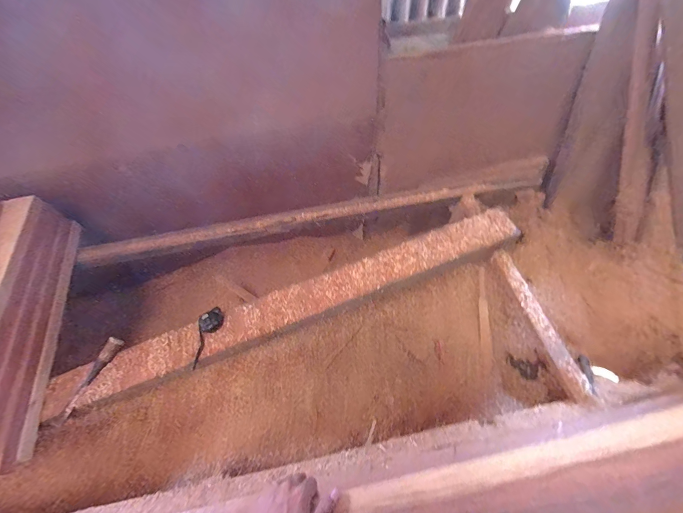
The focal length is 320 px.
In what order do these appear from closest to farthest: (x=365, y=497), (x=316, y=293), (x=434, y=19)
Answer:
(x=365, y=497) → (x=316, y=293) → (x=434, y=19)

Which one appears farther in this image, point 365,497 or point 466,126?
point 466,126

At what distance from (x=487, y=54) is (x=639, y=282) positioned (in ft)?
3.149

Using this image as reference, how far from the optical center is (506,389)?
3.555ft

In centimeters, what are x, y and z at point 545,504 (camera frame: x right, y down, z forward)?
(28.7, 34.9, 44.7)

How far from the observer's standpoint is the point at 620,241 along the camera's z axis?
1.255 m

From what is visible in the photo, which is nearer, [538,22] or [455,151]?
[538,22]

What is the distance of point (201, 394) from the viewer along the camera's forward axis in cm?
105.4

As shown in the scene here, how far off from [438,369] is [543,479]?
733 mm

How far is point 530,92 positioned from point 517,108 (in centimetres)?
6.6

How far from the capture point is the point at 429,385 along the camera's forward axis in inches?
45.65

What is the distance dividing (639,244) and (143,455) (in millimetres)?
1885

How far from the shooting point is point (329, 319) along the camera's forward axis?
115.5 centimetres

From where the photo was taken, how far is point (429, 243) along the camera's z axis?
0.973m

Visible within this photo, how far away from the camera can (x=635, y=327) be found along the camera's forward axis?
3.431ft

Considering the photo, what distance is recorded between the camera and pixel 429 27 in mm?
1260

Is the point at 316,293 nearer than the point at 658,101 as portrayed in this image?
Yes

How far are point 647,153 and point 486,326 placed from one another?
855mm

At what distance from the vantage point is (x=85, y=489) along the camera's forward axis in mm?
1028

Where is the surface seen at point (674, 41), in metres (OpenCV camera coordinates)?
(1.033, -0.665, 0.985)

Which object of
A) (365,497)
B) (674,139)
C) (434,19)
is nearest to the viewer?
(365,497)

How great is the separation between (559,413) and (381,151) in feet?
3.464

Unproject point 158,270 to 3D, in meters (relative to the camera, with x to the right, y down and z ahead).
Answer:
(-0.732, 0.055, 1.269)
